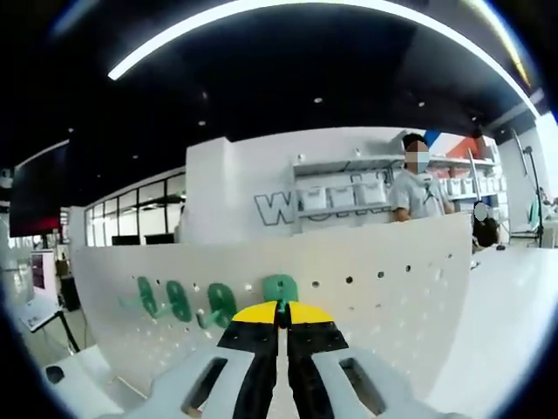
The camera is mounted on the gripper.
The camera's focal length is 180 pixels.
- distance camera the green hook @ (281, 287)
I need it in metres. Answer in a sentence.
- The estimated depth of the green hook @ (281, 287) from the camera is 0.13 metres.
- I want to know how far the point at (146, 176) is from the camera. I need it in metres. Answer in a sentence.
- The estimated depth of the point at (146, 176) from the camera is 3.38 metres.
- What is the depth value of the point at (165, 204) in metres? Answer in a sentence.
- Along the camera's viewing axis, the point at (165, 204) is 3.42 metres out.
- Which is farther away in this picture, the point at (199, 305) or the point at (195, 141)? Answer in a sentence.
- Between the point at (199, 305) and the point at (195, 141), the more distant from the lens is the point at (195, 141).
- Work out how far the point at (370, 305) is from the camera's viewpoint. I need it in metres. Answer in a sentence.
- The point at (370, 305) sits 0.12 metres from the camera.
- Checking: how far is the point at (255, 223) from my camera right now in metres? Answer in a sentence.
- The distance from the camera to the point at (255, 223) is 2.69 metres.
